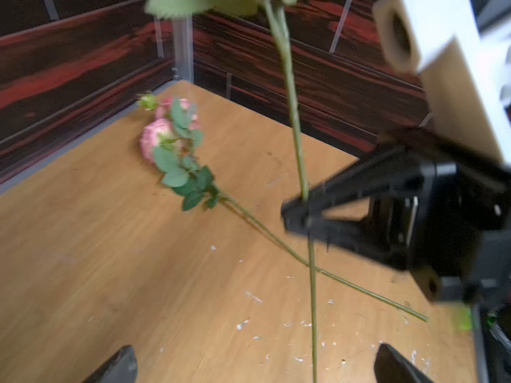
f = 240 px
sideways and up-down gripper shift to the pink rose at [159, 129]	6.0 inches left / 1.2 inches up
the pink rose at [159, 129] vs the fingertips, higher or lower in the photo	higher
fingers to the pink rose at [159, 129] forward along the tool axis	14.3 inches
